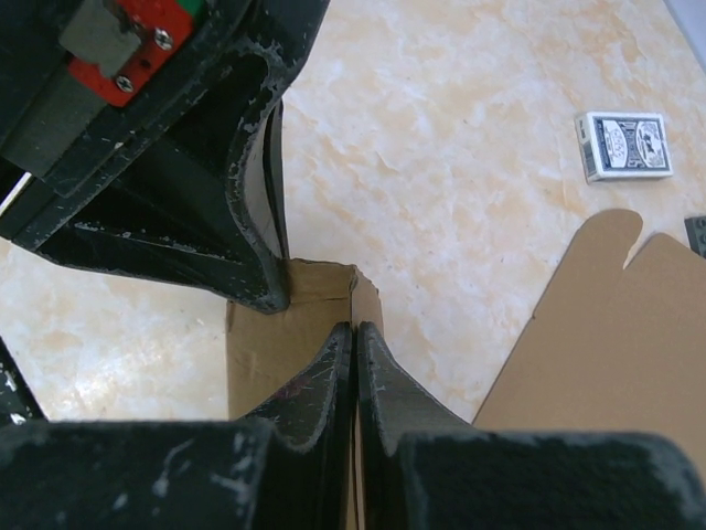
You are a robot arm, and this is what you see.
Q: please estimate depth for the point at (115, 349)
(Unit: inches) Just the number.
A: 13.3
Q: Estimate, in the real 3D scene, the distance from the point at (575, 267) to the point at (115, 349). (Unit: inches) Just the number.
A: 15.3
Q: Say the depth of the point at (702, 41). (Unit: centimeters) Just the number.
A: 52.3
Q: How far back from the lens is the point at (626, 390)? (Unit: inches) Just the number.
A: 16.6
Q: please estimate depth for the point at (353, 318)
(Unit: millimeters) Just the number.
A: 154
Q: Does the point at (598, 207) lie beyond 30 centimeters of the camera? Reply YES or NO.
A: YES.
